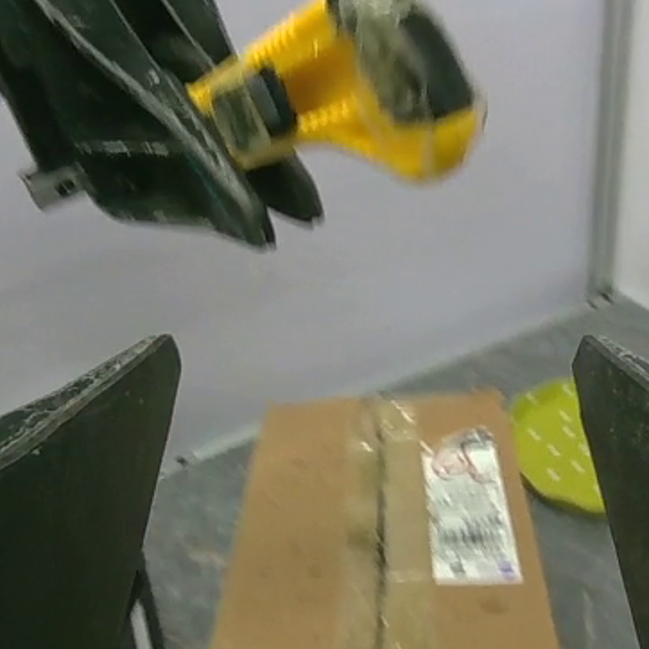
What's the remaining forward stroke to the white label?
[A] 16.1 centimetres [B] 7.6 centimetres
B

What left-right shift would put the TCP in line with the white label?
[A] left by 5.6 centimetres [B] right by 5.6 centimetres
B

